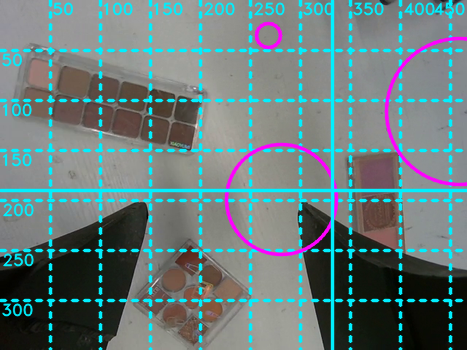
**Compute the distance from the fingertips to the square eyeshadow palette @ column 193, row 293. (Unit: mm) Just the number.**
118

